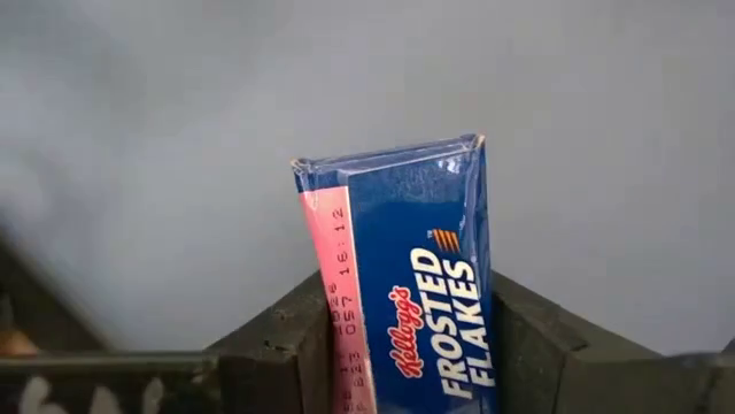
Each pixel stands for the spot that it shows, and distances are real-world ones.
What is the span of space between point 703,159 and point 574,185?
0.285 ft

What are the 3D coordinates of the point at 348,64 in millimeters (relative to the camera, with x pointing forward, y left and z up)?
(237, 14, 93)

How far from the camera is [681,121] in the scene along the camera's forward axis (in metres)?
0.240

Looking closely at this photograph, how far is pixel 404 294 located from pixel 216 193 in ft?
0.631

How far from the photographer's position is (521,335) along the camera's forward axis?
70mm

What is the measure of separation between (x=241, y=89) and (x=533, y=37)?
0.191 metres

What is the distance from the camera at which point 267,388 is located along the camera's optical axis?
0.046 m

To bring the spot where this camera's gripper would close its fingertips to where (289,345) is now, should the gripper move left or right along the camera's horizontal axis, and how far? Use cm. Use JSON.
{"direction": "left", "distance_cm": 2.3}

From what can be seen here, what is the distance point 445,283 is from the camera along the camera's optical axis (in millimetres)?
73

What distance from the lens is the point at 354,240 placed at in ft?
0.250

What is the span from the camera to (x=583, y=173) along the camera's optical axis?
0.783 ft

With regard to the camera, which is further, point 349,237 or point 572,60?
point 572,60

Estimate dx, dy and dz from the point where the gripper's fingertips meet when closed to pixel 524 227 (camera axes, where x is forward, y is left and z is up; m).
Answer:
(0.128, -0.088, 0.008)

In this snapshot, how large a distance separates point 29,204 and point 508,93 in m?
0.311

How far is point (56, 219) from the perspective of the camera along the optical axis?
0.232m

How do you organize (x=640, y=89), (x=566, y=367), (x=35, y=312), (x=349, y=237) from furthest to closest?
(x=640, y=89) → (x=35, y=312) → (x=349, y=237) → (x=566, y=367)

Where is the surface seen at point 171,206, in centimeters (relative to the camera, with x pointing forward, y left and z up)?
(23.4, 12.6, 0.3)

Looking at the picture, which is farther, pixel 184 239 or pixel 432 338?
pixel 184 239

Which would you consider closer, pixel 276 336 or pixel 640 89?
pixel 276 336

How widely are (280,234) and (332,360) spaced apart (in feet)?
0.535

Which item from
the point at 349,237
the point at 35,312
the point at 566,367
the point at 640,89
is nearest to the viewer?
the point at 566,367

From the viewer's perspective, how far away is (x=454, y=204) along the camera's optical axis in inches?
2.85

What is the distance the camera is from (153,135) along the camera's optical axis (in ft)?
0.767

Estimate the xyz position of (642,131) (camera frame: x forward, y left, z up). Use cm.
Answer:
(23.9, -17.7, 5.1)

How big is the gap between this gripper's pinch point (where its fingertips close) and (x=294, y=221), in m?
0.139

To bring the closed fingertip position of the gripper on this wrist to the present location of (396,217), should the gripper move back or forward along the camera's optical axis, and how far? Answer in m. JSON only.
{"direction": "back", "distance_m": 0.035}

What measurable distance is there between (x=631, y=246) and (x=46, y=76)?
38.9 cm
